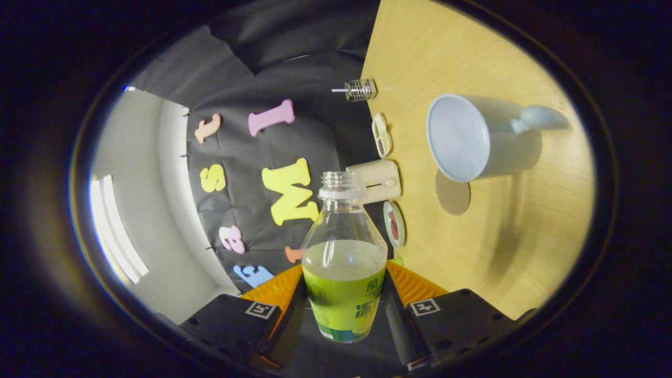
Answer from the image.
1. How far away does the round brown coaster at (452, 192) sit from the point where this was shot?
Maybe 29.6 cm.
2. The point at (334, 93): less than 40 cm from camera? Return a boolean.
false
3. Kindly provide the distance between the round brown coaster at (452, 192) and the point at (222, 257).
Best guess: 154.0 cm.
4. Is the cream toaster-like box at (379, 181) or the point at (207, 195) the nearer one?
The cream toaster-like box at (379, 181) is in front.
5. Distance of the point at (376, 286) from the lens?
9.9 cm, roughly.
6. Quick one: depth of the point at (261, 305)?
I'd say 6.3 cm.
